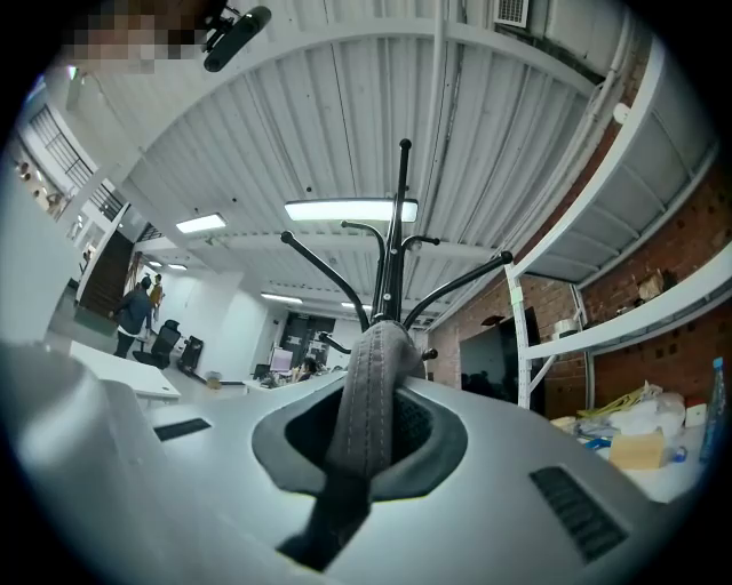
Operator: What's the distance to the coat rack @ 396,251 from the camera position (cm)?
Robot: approximately 32.6 centimeters
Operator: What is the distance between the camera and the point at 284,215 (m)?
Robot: approximately 2.027 meters
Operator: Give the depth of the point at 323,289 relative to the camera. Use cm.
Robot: approximately 404.9 centimeters
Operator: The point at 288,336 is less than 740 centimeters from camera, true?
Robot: yes
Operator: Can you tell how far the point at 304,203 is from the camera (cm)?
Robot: approximately 136.5 centimeters
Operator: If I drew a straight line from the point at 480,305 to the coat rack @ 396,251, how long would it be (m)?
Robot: approximately 2.361 meters
